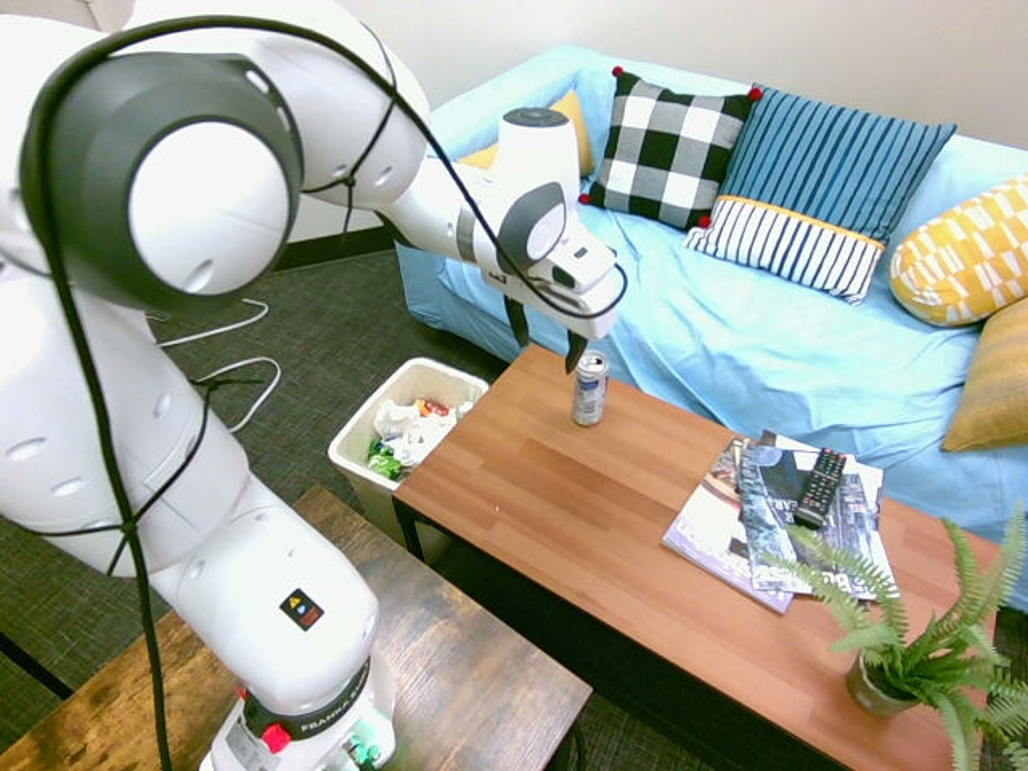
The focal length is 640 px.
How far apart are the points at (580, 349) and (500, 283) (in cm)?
14.0
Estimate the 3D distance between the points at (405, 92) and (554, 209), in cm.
25.6
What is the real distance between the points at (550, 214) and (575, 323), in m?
0.188
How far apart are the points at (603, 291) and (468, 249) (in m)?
0.184
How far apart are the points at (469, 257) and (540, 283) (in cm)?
16.4
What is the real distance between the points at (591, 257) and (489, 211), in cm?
16.4
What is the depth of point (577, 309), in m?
0.780
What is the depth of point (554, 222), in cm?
65.5
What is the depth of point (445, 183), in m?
0.648
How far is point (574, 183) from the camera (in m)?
0.696
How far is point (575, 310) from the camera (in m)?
0.784
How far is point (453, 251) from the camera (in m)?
0.667
